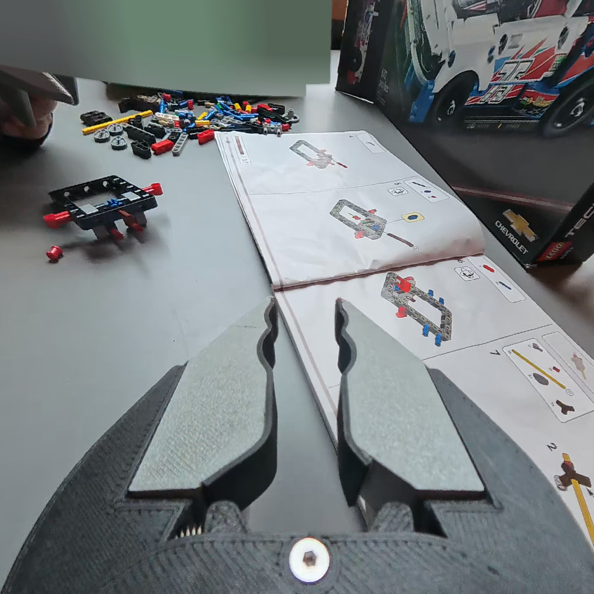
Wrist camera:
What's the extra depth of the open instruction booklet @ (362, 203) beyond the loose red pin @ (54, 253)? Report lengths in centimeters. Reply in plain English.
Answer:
Subtracting the depth of the loose red pin @ (54, 253) from that of the open instruction booklet @ (362, 203) gives 8.4 centimetres.
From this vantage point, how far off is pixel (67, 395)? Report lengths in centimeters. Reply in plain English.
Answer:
The distance between the lens and pixel (67, 395) is 17.8 centimetres.
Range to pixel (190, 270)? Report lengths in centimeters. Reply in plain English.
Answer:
As far as I can tell, pixel (190, 270) is 25.4 centimetres from the camera.
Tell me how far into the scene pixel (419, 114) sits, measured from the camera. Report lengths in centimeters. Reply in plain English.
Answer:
From the viewpoint of this photo, pixel (419, 114) is 42.8 centimetres away.
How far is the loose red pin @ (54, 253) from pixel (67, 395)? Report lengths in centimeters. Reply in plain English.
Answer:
The distance of the loose red pin @ (54, 253) from pixel (67, 395) is about 11.8 centimetres.
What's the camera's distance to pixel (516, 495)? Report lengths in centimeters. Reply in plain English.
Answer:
Pixel (516, 495) appears at a camera distance of 5.7 centimetres.
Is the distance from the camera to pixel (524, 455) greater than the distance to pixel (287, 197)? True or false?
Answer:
false
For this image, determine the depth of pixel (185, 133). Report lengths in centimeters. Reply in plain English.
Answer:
Seen from the camera, pixel (185, 133) lies at a depth of 40.2 centimetres.
